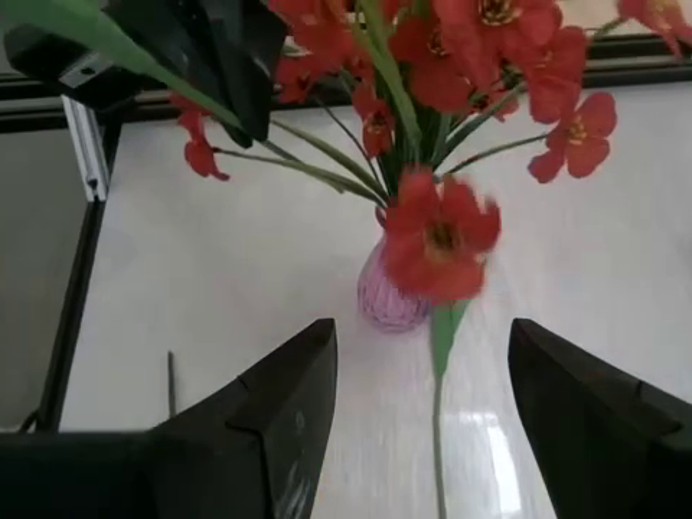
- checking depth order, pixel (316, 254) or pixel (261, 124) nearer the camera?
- pixel (261, 124)
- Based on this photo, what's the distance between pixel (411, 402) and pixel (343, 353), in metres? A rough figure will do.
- 0.07 m
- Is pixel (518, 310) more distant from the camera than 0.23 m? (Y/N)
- Y
